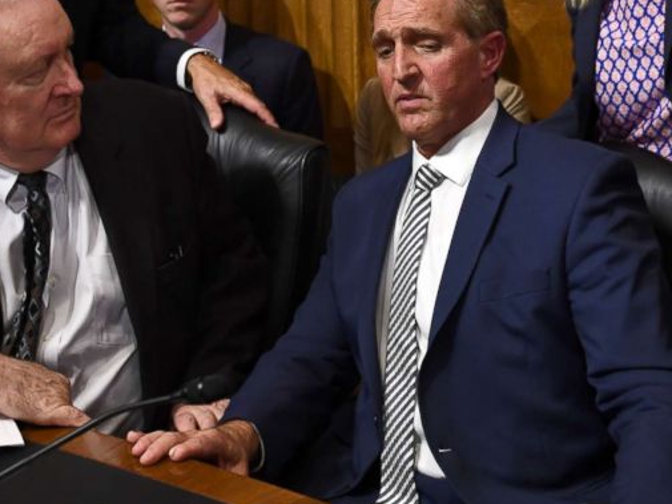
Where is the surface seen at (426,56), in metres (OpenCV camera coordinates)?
(0.14, -0.30, 2.01)

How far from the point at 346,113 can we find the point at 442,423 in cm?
192

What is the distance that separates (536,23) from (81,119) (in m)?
1.58

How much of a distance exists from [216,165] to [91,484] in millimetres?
883

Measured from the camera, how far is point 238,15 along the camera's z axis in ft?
12.5

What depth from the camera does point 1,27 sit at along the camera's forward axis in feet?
6.79

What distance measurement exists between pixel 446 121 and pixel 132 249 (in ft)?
1.78

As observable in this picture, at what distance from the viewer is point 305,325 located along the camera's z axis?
6.88 feet

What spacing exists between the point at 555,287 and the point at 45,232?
804mm

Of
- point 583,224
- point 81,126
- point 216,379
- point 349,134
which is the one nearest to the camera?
point 216,379

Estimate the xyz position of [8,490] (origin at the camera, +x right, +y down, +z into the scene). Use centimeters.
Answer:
(-38, 28, 160)

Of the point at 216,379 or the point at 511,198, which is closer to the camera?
the point at 216,379

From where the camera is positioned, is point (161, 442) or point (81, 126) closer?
point (161, 442)

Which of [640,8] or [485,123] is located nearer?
[485,123]

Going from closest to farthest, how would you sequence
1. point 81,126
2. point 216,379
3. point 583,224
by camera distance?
1. point 216,379
2. point 583,224
3. point 81,126

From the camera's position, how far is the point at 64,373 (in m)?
2.13

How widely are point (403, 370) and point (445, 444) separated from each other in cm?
13

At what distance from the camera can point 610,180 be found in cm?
186

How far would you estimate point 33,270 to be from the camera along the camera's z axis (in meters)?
2.10

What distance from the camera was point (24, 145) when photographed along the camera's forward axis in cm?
210

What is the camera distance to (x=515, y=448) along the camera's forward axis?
6.14 ft

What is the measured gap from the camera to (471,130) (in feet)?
6.62

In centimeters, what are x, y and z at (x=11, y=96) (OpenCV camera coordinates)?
(-50, -24, 207)
